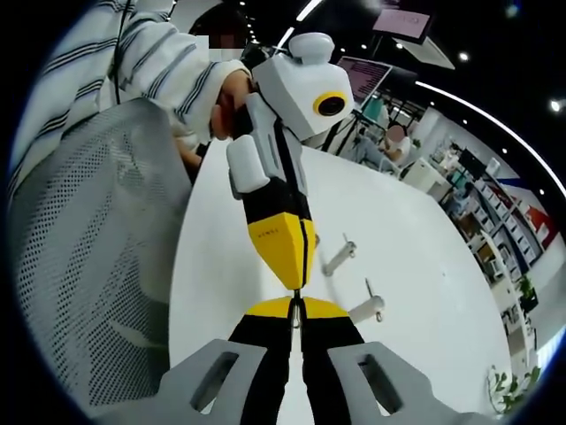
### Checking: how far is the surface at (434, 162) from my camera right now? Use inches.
142.7 in.

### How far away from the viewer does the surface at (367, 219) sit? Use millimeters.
399 mm.

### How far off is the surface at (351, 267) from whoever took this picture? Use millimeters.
277 mm.

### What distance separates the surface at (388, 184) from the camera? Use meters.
0.650 m.

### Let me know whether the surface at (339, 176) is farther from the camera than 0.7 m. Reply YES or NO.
NO.

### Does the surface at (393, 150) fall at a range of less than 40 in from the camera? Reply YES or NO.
NO.

